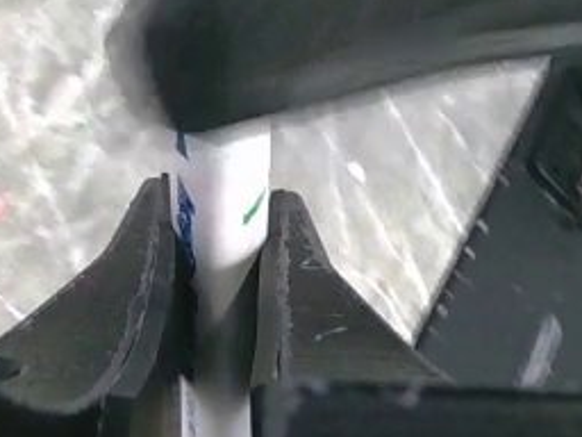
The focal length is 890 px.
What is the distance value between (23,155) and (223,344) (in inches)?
10.89

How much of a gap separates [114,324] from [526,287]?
0.44m

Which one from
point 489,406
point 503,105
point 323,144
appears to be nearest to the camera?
point 489,406

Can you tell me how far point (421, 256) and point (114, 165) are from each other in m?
0.17

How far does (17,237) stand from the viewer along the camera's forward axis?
365 mm

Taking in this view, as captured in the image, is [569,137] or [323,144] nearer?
[323,144]

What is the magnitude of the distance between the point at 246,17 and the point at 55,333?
0.131 ft

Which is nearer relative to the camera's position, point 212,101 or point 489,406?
point 489,406

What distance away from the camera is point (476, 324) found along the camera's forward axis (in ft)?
1.58

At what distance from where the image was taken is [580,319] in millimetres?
524

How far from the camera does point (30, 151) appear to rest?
378 mm

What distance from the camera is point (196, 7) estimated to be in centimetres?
6.4

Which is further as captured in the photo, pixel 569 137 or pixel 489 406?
pixel 569 137

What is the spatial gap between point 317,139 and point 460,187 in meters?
0.10

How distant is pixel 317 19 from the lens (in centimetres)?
6.9

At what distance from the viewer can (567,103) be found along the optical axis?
0.57 meters

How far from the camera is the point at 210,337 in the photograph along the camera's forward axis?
0.12 meters

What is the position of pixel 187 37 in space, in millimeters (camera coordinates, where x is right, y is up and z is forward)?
(-8, 14, 65)

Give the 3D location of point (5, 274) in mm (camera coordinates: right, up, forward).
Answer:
(-114, -22, 359)

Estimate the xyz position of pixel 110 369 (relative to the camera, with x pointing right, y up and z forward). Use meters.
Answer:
(-0.016, -0.013, 0.080)

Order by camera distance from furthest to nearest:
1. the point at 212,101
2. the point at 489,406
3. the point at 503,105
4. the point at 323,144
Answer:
the point at 503,105 → the point at 323,144 → the point at 212,101 → the point at 489,406

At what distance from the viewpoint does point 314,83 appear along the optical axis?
7.2 cm
